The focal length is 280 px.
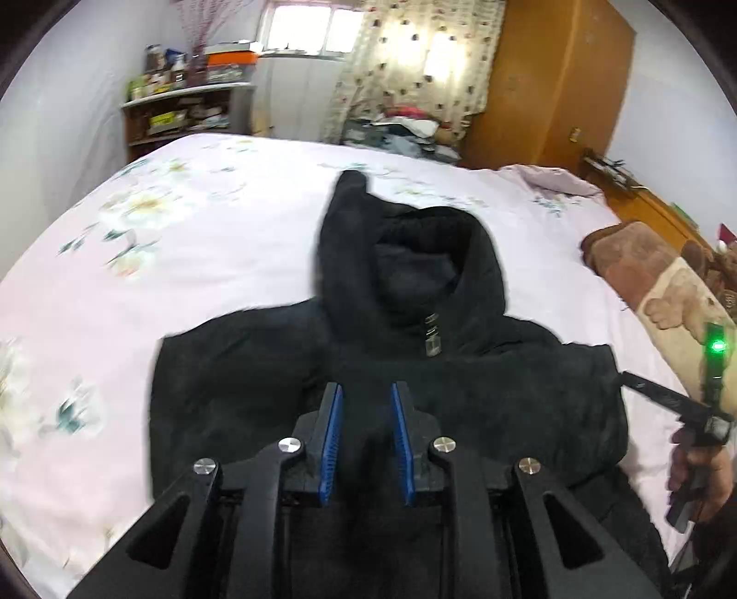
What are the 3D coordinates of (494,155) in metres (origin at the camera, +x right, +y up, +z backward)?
(0.764, 0.951, -1.338)

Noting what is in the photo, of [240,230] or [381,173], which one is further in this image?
[381,173]

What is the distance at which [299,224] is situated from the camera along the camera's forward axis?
1.411 ft

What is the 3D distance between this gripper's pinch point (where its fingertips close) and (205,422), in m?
0.11

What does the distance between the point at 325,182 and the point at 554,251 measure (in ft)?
2.04

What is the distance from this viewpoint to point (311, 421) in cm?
9.0

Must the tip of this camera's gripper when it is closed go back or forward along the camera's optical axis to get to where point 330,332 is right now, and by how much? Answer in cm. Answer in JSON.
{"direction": "forward", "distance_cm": 12.3}

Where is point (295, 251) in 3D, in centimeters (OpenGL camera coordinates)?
(-9.4, 9.1, -37.8)

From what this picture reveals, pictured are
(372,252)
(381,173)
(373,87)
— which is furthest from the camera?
(373,87)

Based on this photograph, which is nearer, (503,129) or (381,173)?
(381,173)

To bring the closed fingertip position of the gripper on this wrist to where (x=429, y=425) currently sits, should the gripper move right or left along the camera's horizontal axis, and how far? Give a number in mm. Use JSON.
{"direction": "right", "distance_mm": 22}

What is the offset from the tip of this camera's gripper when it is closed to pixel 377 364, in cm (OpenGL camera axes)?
(1.1, 0.0, -7.6)

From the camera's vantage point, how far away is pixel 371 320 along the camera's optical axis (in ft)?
0.87

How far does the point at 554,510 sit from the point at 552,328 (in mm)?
424

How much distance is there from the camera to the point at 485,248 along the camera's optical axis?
0.33 meters

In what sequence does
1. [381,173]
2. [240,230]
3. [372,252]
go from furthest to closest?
[381,173], [240,230], [372,252]

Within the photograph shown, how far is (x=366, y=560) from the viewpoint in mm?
117

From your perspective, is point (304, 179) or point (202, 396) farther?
point (304, 179)

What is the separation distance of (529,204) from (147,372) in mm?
1186

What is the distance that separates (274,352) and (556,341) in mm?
339

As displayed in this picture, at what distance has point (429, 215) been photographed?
391 millimetres

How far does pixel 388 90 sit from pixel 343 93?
0.30m

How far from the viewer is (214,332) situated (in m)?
0.19

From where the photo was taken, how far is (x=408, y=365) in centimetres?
21.0

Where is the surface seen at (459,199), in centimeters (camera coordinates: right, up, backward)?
(27.2, 33.4, -72.2)

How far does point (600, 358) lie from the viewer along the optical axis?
0.26 m

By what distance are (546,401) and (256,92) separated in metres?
1.99
